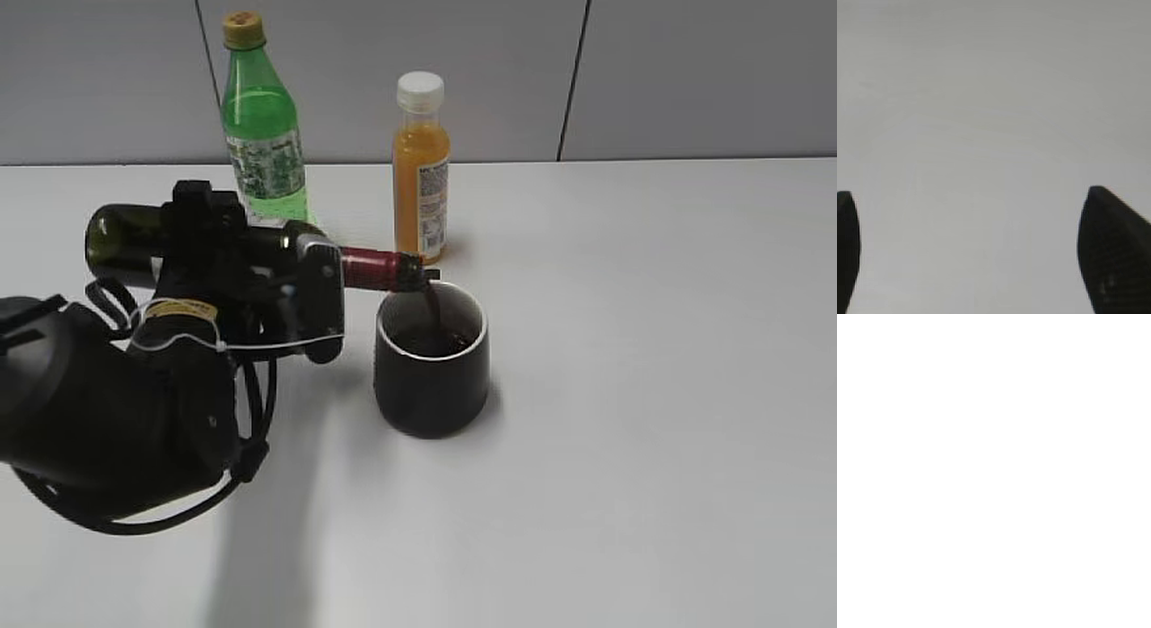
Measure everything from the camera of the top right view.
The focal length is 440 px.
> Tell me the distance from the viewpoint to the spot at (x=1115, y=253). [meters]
Around 0.099 m.
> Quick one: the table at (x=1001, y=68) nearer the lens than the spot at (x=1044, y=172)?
no
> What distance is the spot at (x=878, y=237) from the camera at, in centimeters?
The depth is 34.7 cm.
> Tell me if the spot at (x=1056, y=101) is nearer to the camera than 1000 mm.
yes
